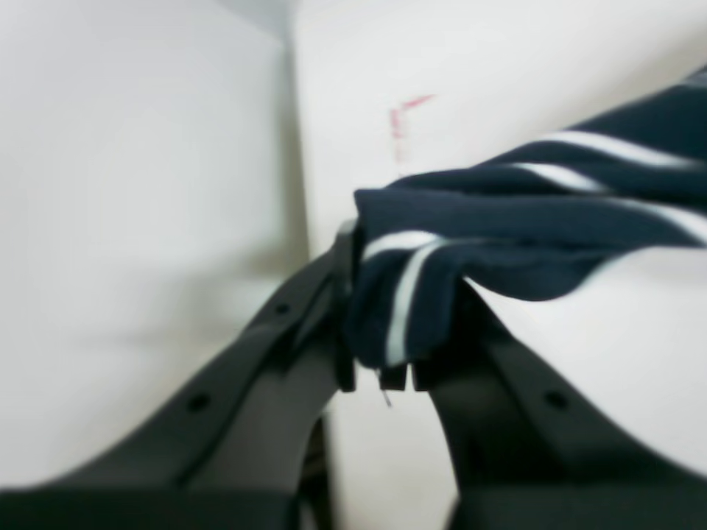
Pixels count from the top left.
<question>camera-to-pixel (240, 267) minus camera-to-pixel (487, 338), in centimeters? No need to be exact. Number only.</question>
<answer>51</answer>
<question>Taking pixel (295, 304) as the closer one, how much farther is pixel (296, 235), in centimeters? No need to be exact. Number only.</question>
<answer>57</answer>
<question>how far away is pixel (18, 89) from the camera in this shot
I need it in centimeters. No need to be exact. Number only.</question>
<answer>45</answer>
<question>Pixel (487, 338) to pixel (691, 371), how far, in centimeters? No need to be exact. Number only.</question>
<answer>26</answer>
